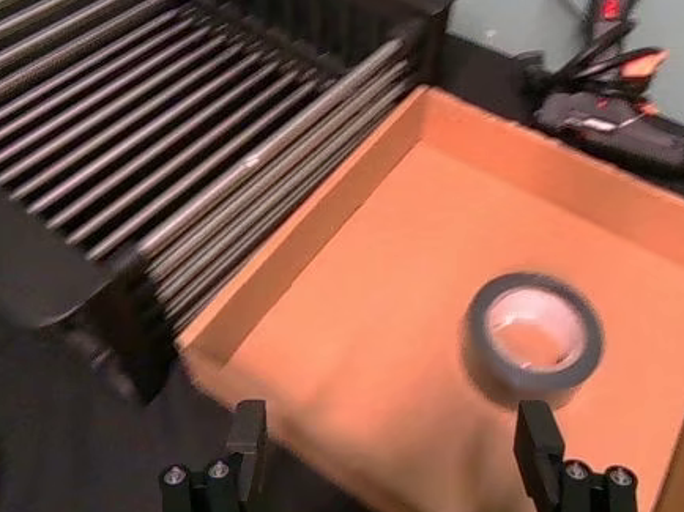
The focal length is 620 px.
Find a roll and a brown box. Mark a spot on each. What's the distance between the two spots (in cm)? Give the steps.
Roll: pixel (533, 330), depth ≈ 30.4 cm
Brown box: pixel (338, 326), depth ≈ 30.0 cm
Offset across the image ≈ 9.5 cm
Depth offset = 30.4 − 30.0 = 0.4 cm
Straight-line distance = √(offset across the image² + depth offset²) = √(9.5² + 0.4²) = 9.5 cm
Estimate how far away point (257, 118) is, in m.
0.39
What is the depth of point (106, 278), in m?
0.21
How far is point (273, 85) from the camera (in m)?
0.39
